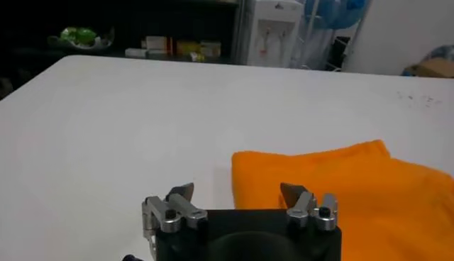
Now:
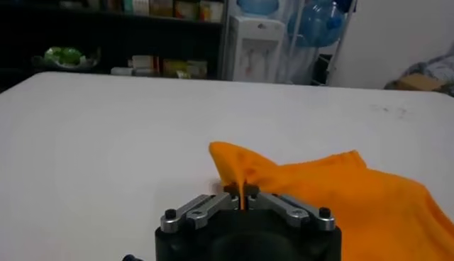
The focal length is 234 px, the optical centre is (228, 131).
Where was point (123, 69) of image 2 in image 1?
[137, 51]
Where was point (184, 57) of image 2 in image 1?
[197, 38]
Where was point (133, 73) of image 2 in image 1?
[146, 55]
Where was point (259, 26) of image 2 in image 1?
[276, 6]
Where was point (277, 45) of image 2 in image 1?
[293, 27]
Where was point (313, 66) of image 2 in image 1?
[329, 48]
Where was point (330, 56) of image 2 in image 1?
[348, 38]
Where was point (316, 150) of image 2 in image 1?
[340, 139]
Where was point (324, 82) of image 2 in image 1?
[340, 66]
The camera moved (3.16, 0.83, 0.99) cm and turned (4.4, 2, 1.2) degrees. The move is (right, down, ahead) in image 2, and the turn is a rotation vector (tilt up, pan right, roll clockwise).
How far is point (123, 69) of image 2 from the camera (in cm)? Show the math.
Match in image 1: (137, 51)
Lens distortion: small
Without the rotation = (137, 51) rotated by (-4.4, -2, -1.2) degrees = (128, 72)
Parallax in x = 128 - 123 = 5 px, too small to triangulate
Estimated depth ≈ 156.3 cm
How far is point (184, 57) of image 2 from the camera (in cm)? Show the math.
Match in image 1: (197, 38)
Lens distortion: small
Without the rotation = (197, 38) rotated by (-4.4, -2, -1.2) degrees = (188, 59)
Parallax in x = 188 - 184 = 4 px, too small to triangulate
Estimated depth ≈ 176.4 cm
